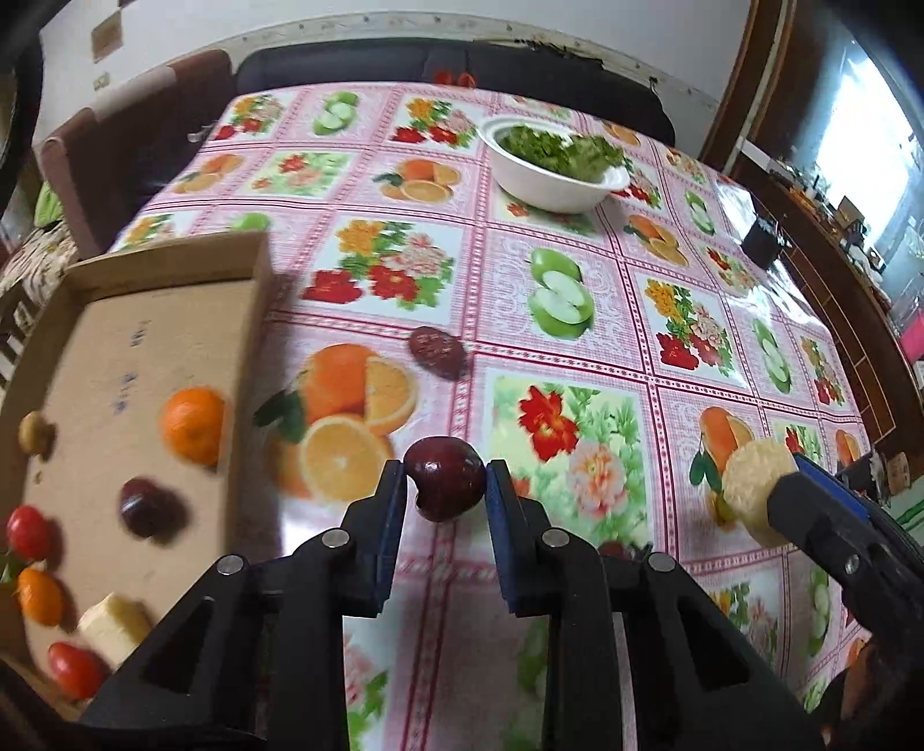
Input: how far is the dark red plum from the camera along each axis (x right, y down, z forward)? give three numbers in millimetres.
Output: (0, 33, 115)
